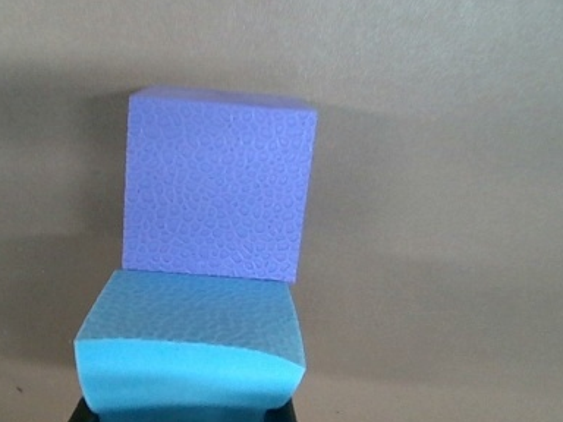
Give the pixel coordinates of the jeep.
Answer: No jeep in this image
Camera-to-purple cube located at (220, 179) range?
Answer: 17.9 cm
